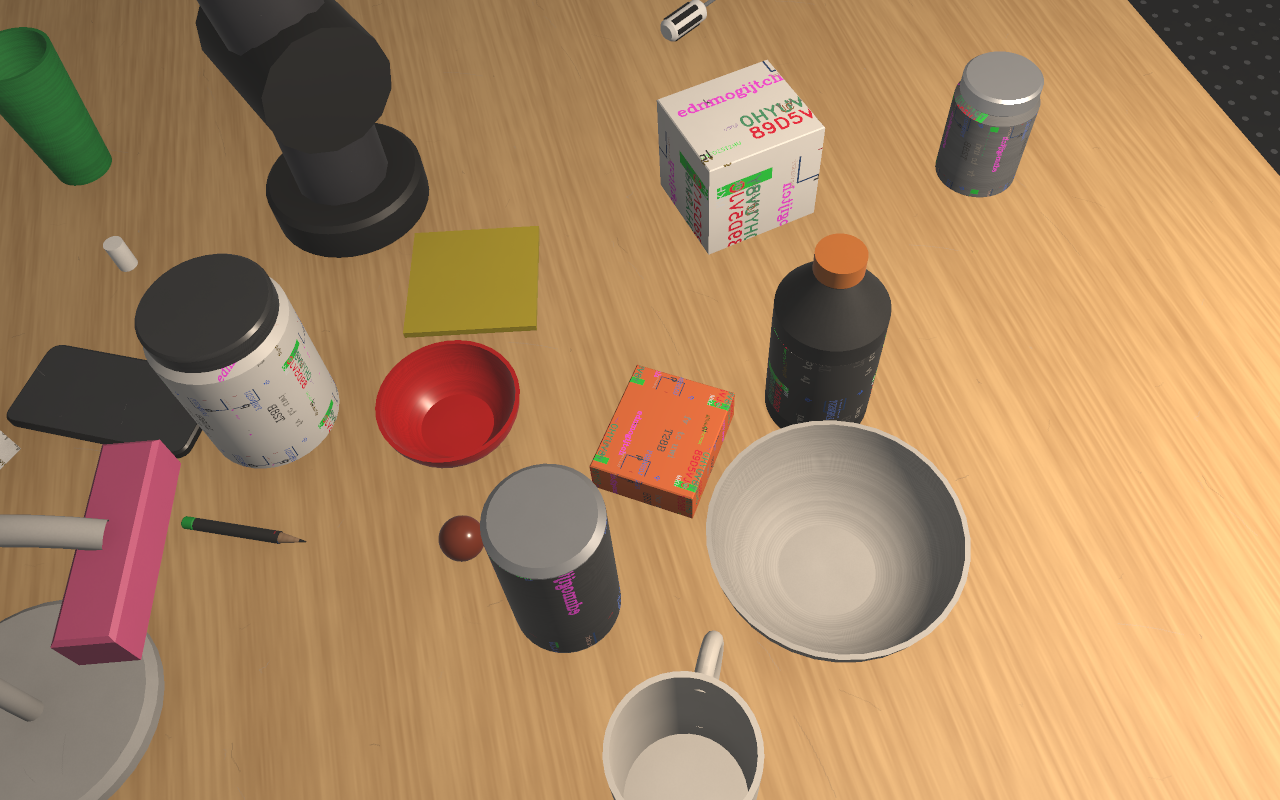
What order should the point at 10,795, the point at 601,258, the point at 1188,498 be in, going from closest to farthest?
the point at 10,795, the point at 1188,498, the point at 601,258

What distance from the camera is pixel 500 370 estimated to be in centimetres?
68.6

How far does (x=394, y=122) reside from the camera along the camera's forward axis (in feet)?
2.835

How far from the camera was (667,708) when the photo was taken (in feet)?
1.722

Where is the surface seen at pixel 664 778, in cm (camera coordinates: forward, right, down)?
(55.9, 1.4, 21.0)

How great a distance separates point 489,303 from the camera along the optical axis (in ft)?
2.443

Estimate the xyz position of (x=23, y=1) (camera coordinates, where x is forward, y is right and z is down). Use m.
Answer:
(0.985, -0.604, -0.390)

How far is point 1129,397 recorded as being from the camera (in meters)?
0.680

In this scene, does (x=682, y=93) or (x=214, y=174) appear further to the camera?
(x=214, y=174)

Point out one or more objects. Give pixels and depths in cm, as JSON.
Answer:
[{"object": "tile", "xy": [473, 282], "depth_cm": 75.6}, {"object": "mug", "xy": [684, 737], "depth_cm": 57.0}]

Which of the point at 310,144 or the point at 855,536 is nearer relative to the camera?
the point at 855,536

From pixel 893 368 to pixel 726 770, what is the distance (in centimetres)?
29.8

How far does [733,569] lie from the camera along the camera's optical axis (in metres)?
0.601

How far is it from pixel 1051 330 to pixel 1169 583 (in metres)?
0.193

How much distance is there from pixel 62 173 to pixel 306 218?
0.239 meters

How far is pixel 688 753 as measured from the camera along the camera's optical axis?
1.855 ft

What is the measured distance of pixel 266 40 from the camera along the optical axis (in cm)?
63.8

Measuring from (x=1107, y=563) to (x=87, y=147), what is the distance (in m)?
0.824
